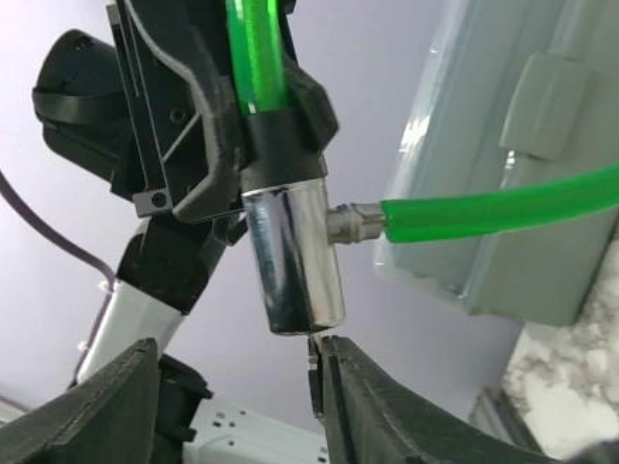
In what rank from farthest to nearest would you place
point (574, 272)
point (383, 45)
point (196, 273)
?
point (383, 45)
point (574, 272)
point (196, 273)

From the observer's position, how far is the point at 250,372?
0.83m

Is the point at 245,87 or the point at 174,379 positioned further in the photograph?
the point at 174,379

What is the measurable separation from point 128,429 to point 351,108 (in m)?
0.71

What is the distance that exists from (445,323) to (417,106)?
1.058 feet

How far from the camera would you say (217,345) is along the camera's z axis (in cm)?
82.8

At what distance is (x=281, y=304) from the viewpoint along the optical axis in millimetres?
139

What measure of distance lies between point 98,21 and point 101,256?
32.7 centimetres

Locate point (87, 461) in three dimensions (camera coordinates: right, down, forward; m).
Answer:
(-0.037, 0.038, 0.086)

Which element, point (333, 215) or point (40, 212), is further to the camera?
point (40, 212)

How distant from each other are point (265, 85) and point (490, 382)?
763 millimetres

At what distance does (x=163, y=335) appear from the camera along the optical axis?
1.284 feet

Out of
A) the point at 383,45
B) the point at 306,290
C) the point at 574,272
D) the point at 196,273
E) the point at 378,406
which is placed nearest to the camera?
the point at 378,406

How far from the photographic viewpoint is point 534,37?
555 mm

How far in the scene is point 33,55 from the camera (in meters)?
0.78

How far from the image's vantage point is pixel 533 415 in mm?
614

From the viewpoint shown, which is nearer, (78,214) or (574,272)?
(574,272)

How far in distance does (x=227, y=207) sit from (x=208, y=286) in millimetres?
637

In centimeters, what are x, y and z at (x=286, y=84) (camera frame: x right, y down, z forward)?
(-0.6, -3.8, 14.6)

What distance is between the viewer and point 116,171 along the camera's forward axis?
0.31 m

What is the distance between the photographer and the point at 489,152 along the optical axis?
56.8 cm

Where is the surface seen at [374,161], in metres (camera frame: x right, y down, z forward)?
(0.089, -0.096, 0.791)

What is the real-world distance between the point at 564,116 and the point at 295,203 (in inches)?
18.79
